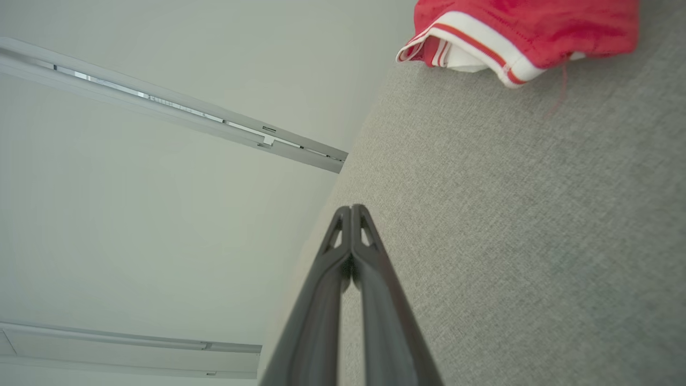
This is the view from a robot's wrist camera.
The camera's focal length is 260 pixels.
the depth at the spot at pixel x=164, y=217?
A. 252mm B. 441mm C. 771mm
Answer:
C.
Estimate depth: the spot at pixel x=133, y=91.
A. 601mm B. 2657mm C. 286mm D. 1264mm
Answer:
A.
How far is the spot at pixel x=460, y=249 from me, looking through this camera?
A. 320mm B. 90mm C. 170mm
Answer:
C.
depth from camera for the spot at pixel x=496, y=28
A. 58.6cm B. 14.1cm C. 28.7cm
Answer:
B.
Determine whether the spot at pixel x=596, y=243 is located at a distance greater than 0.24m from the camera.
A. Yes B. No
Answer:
B.
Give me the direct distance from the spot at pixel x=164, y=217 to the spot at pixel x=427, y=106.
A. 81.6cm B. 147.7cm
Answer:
A.
